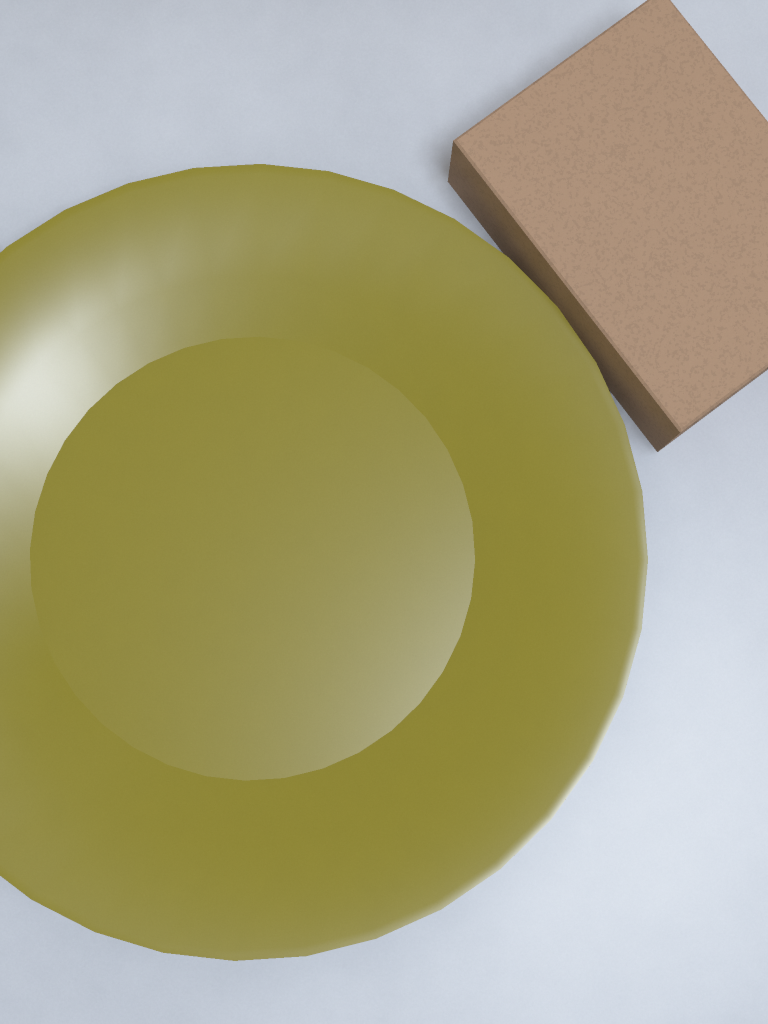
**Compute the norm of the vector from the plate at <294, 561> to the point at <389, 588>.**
3.0 centimeters

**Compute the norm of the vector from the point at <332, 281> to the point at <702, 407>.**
12.0 centimeters

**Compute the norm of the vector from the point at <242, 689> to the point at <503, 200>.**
16.6 centimeters

